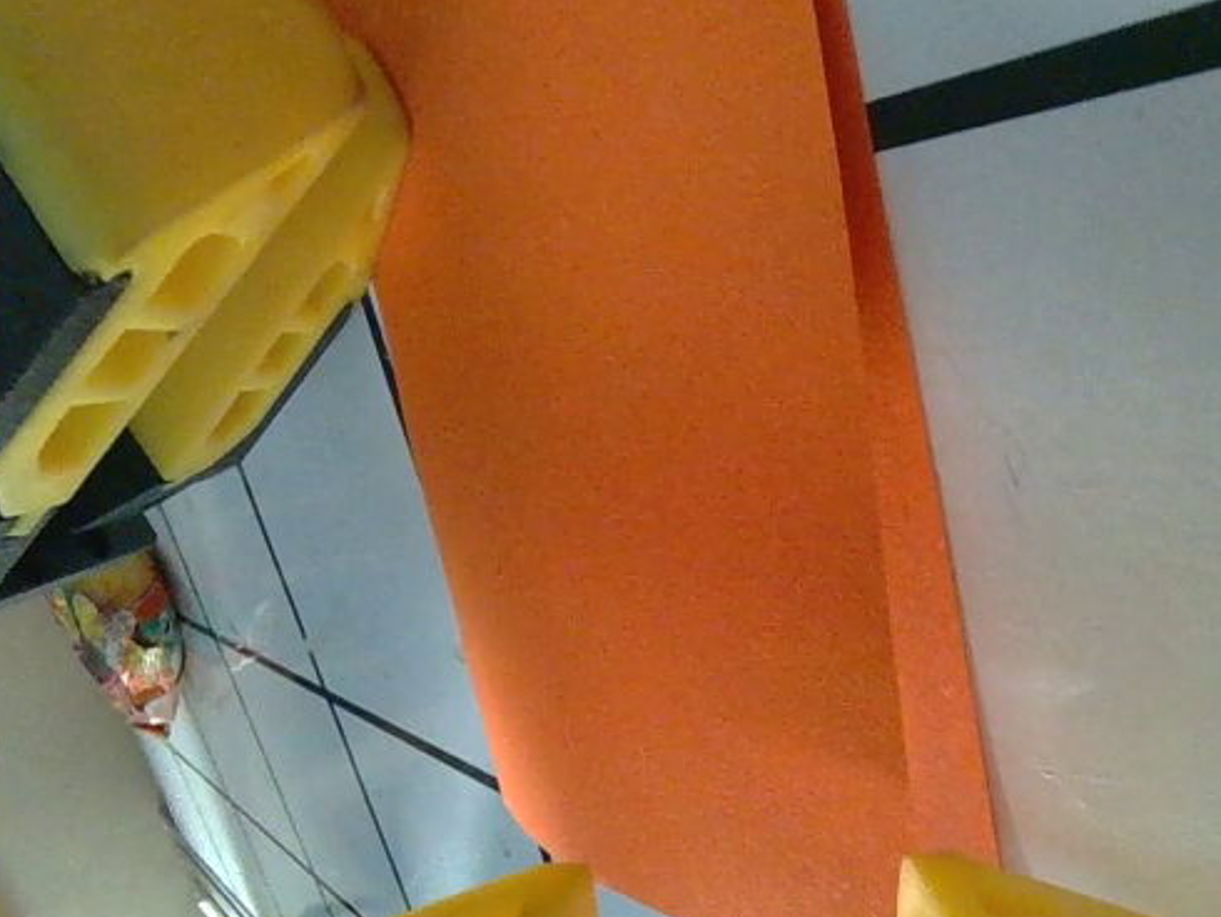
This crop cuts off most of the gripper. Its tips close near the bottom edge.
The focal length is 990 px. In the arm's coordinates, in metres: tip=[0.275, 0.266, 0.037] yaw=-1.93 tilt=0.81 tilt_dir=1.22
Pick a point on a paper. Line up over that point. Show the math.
Paper: at (646, 439)
Spot straight below the gripper: (899, 789)
Offset right in the image ≈ -0.039 m
Offset up in the image ≈ 0.031 m
Image right, in the arm's axes = (cos(yaw), sin(yaw)) = (cos(-1.93), sin(-1.93)) = (-0.352, -0.936)
Image up, in the arm's axes = (-sin(yaw), cos(yaw)) = (0.936, -0.352)
Move = offset right * image right + offset up * image up = -0.039 * (-0.352, -0.936) + 0.031 * (0.936, -0.352) = (0.043, 0.026) m
Goal = tip + move = (0.275, 0.266) + (0.043, 0.026) = (0.318, 0.292) m
Distance to move = sqrt(0.043^2 + 0.026^2) = 0.050 m
Already lined up (within 0.02 m)? 0.050 >= 0.02, so no
